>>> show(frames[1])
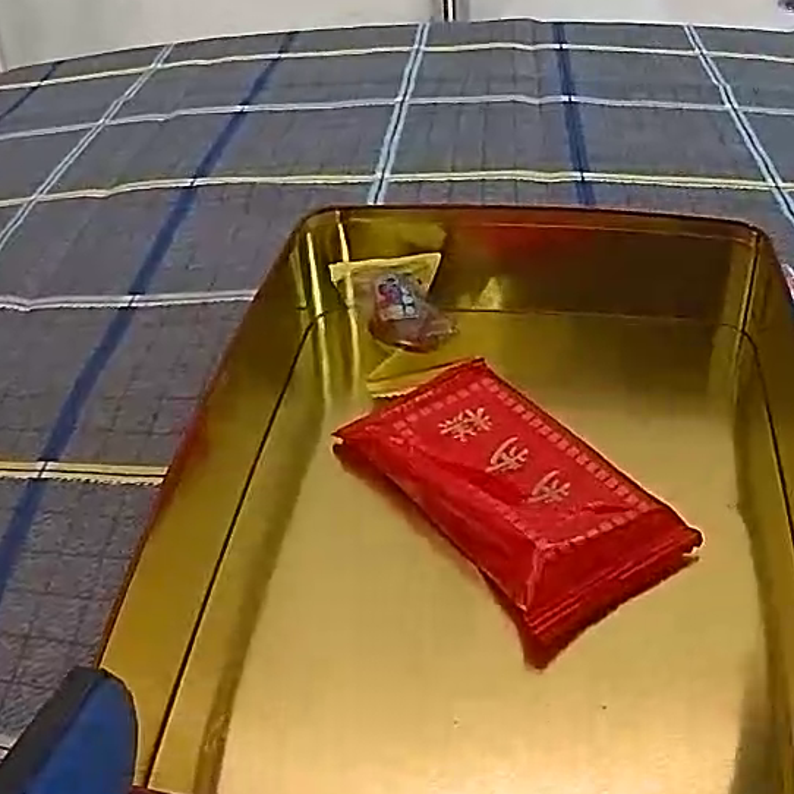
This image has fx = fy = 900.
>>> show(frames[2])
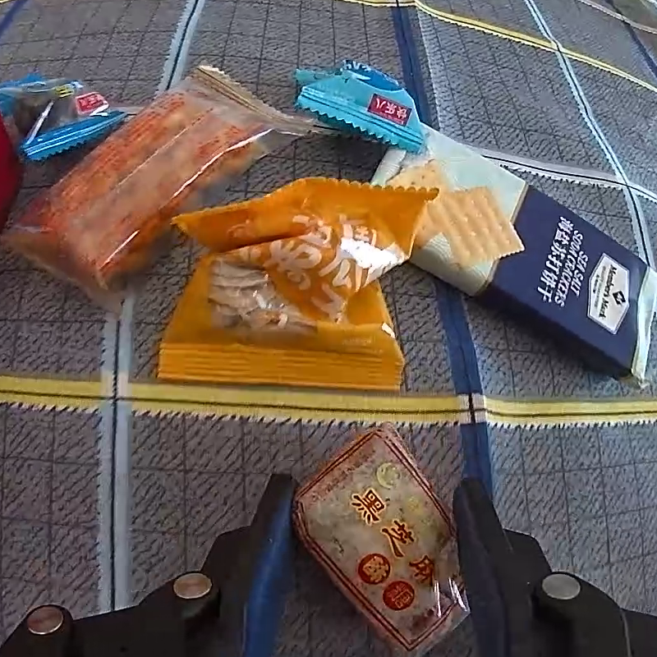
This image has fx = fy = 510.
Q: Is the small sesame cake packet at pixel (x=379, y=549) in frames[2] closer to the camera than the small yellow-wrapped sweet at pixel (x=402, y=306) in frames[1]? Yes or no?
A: Yes.
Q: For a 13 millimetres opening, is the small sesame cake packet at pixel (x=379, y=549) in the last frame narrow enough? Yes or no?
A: No.
